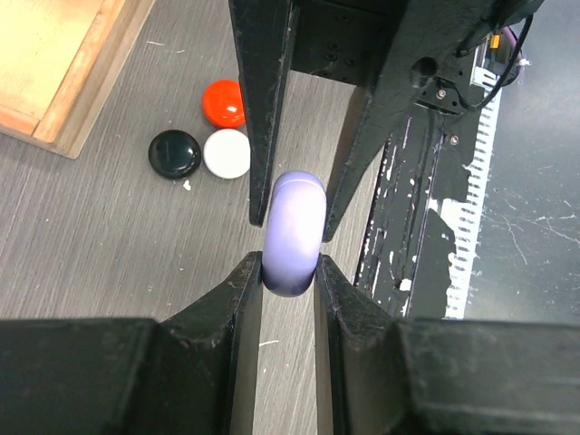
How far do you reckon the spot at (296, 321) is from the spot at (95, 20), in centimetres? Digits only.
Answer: 32.9
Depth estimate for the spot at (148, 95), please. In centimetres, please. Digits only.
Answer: 35.6
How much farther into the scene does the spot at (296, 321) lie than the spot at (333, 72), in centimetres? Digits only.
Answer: 19.3
